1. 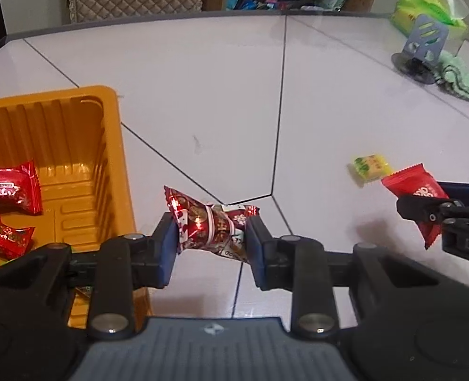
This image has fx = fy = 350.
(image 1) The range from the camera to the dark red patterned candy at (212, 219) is 6.0 in.
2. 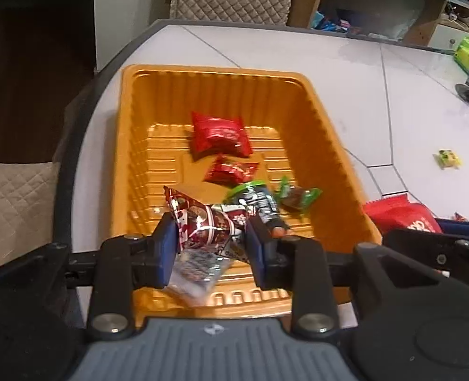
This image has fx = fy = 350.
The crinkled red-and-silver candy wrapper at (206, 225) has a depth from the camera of 5.9 in.
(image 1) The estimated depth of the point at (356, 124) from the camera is 15.9 in.
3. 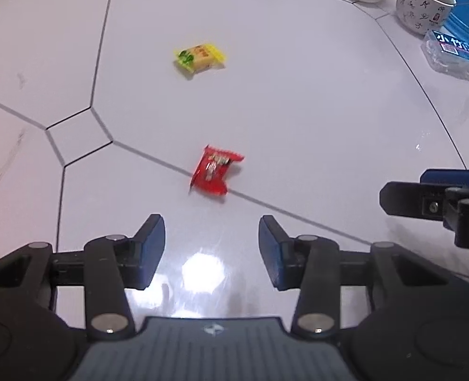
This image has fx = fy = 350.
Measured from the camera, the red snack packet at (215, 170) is 9.9 in away.
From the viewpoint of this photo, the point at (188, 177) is 10.6 in away.
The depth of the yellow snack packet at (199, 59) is 12.4 in.
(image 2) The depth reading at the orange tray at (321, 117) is 14.3 in.
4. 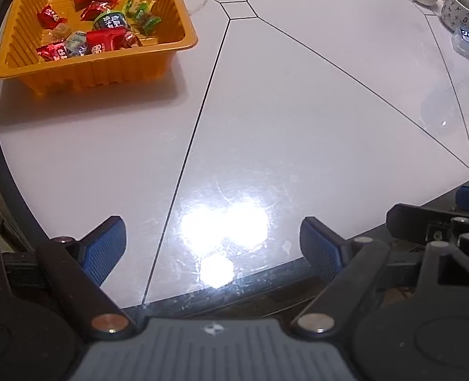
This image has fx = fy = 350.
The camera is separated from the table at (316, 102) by 16.3 in.
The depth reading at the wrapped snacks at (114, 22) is 15.7 in.
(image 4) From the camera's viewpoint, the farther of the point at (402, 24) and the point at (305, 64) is the point at (402, 24).
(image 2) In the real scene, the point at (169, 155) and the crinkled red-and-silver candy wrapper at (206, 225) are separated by 9.3 in, point to point.
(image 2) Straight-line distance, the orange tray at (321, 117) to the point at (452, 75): 21.9 in.
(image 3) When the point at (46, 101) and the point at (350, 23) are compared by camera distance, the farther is the point at (350, 23).
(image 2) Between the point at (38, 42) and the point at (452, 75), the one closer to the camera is the point at (452, 75).
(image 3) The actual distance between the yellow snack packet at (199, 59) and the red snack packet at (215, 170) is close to 5.0 in.
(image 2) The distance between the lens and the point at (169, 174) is 14.2 in.
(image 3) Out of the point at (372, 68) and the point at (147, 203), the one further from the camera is the point at (372, 68).
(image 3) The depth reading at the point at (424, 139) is 13.0 in.
